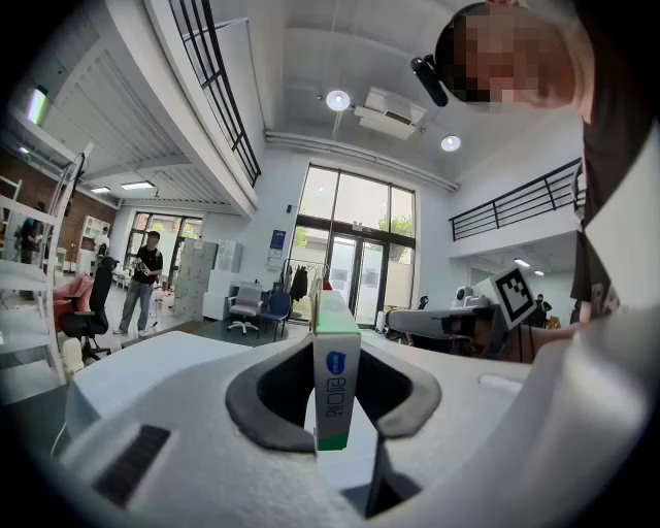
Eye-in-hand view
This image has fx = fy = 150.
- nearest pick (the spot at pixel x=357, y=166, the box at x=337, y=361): the box at x=337, y=361
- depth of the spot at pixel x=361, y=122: 10.5 ft
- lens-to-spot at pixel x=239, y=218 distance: 11.3 ft
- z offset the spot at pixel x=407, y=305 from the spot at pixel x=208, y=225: 2.5 ft
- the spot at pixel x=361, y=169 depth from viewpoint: 13.7 ft
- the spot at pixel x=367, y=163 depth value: 13.6 ft
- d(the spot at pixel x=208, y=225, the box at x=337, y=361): 14.8 ft
